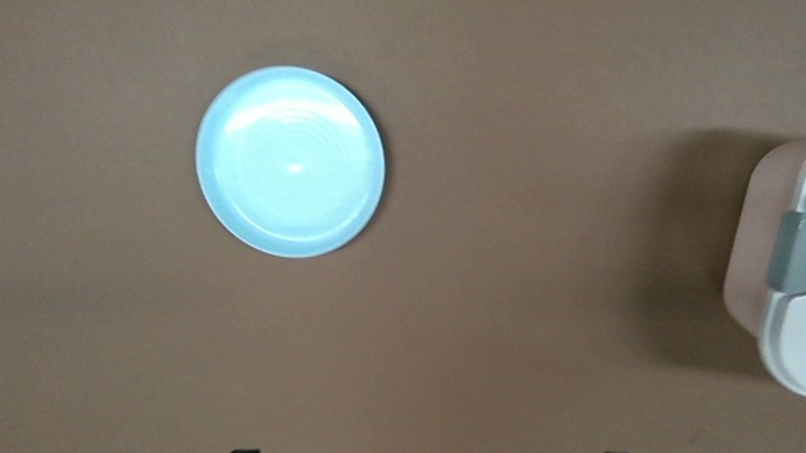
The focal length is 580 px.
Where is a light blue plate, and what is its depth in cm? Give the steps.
Pixel: (290, 150)
Opposite edges: (290, 67), (290, 256)
Size in pixels = 256 - 67 = 189 px
True size: about 18.6 cm
Depth = focal length * true size / size in pixels = 580 * 18.6 / 189 = 57.1 cm
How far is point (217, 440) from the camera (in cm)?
65.1
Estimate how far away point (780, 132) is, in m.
0.583
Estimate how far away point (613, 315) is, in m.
0.624
